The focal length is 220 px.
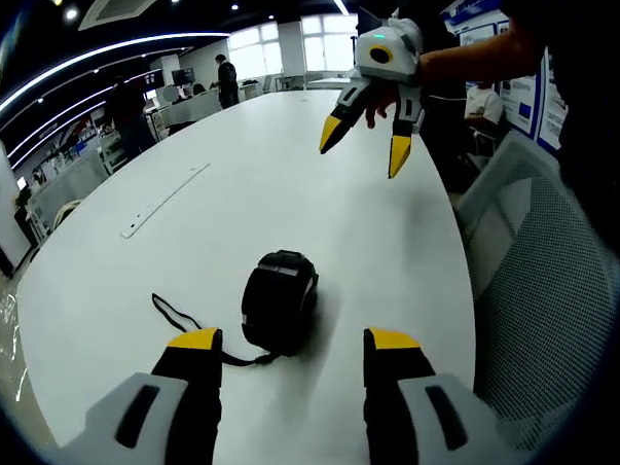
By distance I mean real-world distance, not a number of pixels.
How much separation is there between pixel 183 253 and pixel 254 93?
543.2 centimetres

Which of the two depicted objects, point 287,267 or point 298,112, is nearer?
point 287,267

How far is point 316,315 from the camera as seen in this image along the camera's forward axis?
0.213 meters

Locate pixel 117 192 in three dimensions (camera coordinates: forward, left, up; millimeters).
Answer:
(480, 609, 126)

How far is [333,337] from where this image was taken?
0.634 feet

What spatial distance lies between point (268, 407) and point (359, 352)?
99 millimetres

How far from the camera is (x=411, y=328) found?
191mm

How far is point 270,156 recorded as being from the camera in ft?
1.669

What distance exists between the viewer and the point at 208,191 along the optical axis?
40.8 cm

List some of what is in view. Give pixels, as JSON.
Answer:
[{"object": "blue-and-white boards", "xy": [475, 8]}]

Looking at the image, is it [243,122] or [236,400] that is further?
[243,122]

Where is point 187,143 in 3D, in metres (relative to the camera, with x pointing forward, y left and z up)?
(0.716, 0.485, 0.356)

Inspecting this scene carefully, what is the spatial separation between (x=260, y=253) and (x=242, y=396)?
0.582ft

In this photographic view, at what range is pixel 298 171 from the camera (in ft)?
1.442

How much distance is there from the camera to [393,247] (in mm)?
274

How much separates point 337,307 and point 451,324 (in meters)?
0.133

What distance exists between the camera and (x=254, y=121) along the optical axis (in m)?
0.829

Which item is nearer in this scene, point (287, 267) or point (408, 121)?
point (287, 267)
